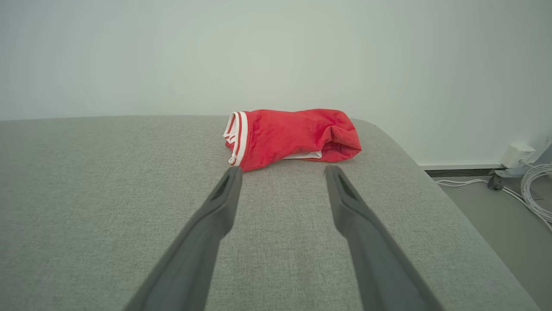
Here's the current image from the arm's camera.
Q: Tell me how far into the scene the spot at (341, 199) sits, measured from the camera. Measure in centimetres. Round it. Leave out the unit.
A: 8
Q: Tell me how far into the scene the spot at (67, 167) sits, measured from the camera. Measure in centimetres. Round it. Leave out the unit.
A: 28
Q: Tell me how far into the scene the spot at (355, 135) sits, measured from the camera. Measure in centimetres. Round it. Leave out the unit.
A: 31
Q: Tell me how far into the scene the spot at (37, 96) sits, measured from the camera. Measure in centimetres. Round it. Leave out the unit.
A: 55
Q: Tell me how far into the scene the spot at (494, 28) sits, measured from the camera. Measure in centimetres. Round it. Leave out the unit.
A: 53
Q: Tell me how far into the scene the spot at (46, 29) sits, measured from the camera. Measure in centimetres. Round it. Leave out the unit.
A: 47
